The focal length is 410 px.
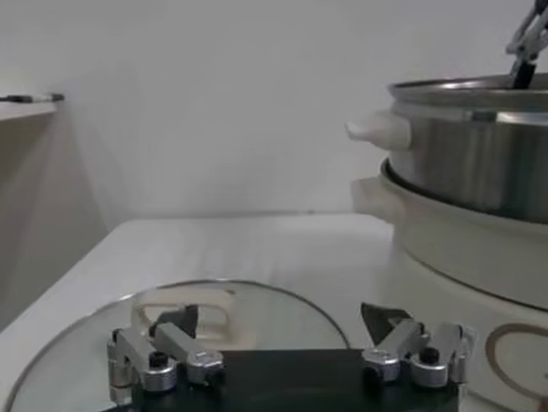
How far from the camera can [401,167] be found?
1.082 feet

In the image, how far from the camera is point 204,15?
0.618 metres

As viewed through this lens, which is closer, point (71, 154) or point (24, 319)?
point (24, 319)

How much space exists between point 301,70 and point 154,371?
564 mm

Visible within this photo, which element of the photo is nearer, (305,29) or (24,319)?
(24,319)

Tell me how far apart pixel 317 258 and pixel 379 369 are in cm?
39.0

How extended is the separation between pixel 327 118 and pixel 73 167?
0.440m

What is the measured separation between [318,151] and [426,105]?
0.392 metres

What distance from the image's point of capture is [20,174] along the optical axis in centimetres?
70.2

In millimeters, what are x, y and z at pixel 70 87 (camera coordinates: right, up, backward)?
(-334, 193, -657)

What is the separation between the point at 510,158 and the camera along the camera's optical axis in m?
0.242

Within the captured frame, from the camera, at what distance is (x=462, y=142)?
0.263 metres

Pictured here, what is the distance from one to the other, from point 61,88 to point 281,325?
0.538m

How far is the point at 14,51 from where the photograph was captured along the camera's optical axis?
64.4 cm

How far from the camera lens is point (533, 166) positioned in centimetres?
23.4

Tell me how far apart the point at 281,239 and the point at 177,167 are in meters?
0.227

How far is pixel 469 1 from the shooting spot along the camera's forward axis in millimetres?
595

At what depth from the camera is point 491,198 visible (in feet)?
0.836

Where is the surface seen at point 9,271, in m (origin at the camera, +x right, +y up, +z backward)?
(-0.511, -0.127, -0.762)

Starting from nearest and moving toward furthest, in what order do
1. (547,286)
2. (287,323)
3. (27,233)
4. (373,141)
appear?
(547,286) → (373,141) → (287,323) → (27,233)

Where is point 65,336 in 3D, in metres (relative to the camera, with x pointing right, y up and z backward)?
(-0.207, -0.129, -0.392)

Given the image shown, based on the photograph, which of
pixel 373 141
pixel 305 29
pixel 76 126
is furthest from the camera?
pixel 76 126

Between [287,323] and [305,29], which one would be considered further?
[305,29]
